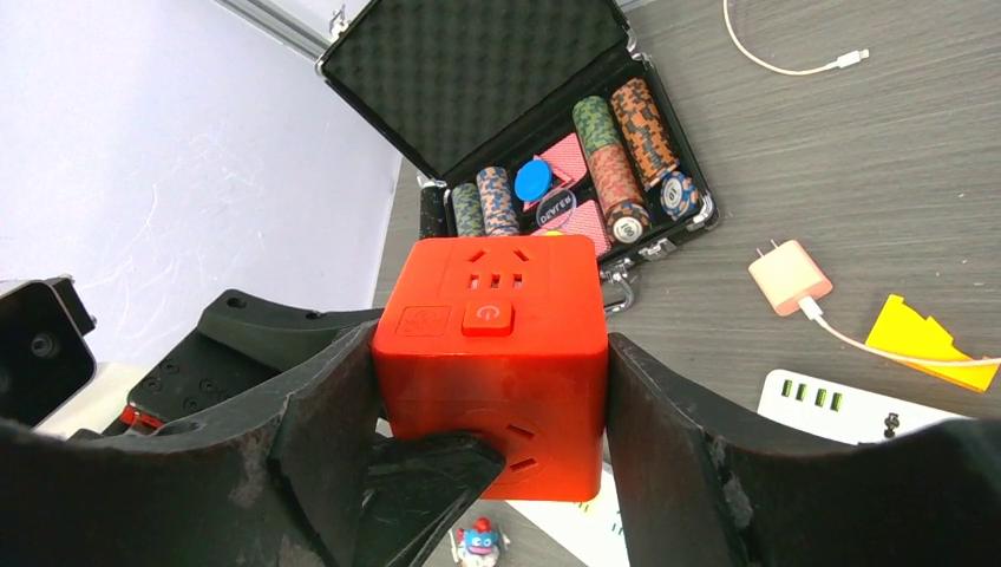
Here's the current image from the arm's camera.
Input: Judging by the image, how wide do you think the red plug near <491, 333> is?
Output: 2.2 in.
Input: Depth of the red plug near <491, 333> from the viewer?
Output: 4.9 in.
Input: Tell me how far into the scene the power strip near <852, 416> sits, measured from the camera.
Output: 13.3 in.
